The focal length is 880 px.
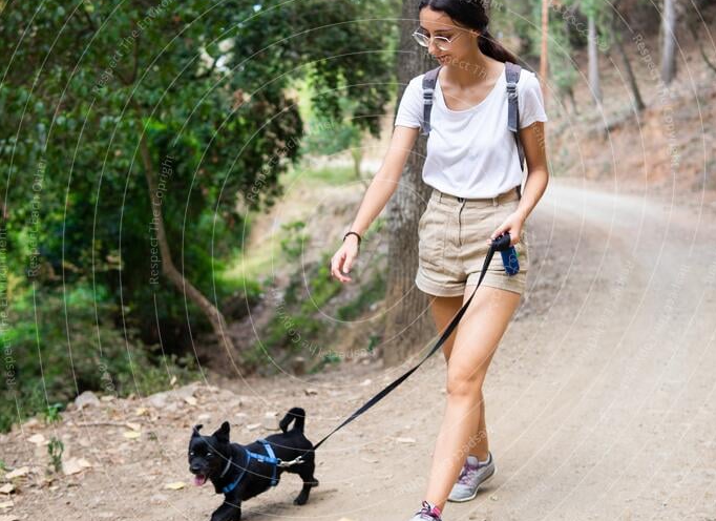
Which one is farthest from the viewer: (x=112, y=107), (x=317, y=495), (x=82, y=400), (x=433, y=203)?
(x=112, y=107)

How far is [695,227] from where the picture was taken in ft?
39.9

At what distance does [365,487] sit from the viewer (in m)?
4.60

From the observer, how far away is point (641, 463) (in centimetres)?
453

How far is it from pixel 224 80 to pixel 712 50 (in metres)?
15.7

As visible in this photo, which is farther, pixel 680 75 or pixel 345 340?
pixel 680 75

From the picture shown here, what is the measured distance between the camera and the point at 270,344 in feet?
40.4

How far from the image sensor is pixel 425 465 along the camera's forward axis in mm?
4878

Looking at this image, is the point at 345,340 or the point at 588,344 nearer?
the point at 588,344

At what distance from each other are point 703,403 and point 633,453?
918 mm

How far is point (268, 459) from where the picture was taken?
4.04 meters

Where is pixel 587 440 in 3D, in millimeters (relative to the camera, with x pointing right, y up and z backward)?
(1303, -1023, -4940)

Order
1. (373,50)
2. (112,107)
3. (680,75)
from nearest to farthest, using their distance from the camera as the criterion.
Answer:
(112,107)
(373,50)
(680,75)

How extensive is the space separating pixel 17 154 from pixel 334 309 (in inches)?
192

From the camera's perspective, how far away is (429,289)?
153 inches

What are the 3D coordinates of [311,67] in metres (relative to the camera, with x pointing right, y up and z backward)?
(-0.52, 2.13, -9.73)

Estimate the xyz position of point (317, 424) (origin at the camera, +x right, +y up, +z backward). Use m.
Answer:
(-0.28, -1.14, -6.07)

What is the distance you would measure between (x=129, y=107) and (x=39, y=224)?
3.80 m

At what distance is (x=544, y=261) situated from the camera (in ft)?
31.7

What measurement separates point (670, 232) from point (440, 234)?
29.3 feet

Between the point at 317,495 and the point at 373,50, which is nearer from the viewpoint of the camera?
the point at 317,495

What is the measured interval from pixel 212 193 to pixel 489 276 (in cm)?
768

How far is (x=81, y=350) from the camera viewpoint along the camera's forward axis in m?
10.00
